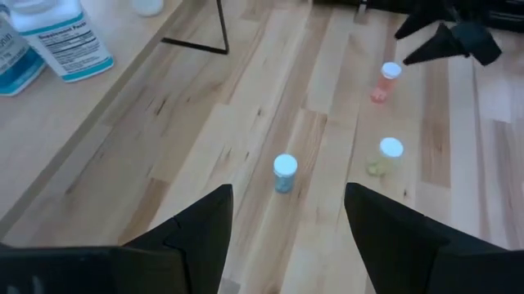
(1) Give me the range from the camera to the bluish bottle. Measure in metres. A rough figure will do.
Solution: 0.30 m
